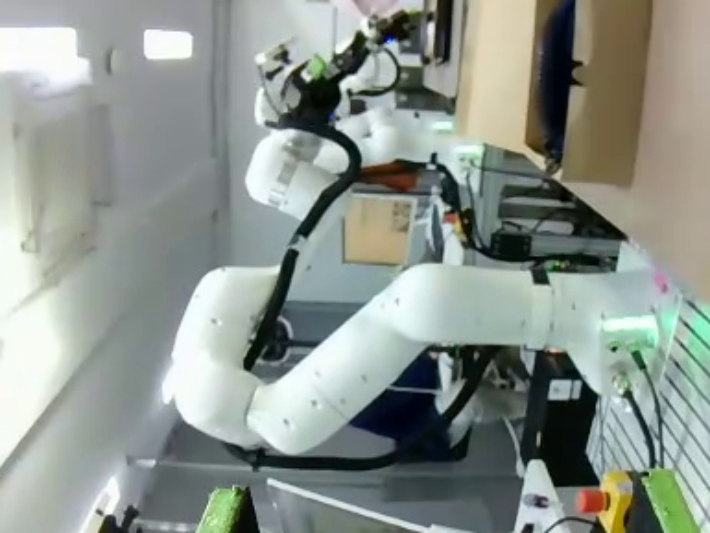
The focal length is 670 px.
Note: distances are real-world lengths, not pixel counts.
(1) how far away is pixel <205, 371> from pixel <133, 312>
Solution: 313 centimetres.
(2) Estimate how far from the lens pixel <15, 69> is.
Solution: 244 centimetres.
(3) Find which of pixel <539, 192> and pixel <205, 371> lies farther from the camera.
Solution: Pixel <539, 192>.
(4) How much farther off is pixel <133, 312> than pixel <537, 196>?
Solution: 132 centimetres.
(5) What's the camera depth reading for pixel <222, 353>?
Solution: 98 centimetres.
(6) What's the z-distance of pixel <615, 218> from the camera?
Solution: 76 centimetres.
